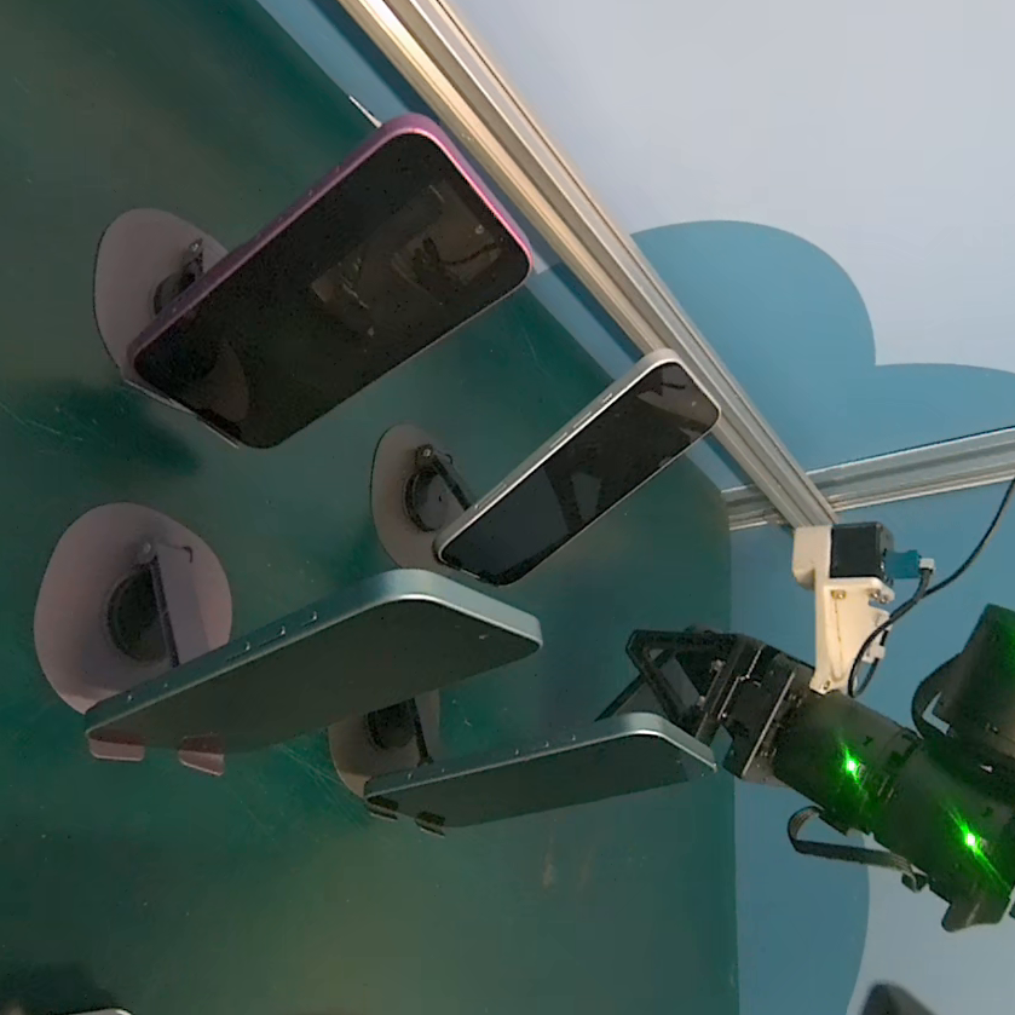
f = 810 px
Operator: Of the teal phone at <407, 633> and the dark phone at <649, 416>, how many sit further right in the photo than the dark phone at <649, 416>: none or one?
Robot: none
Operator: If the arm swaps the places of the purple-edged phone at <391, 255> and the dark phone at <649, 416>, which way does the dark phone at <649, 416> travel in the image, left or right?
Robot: left
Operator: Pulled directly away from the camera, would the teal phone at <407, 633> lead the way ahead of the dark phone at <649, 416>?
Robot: no
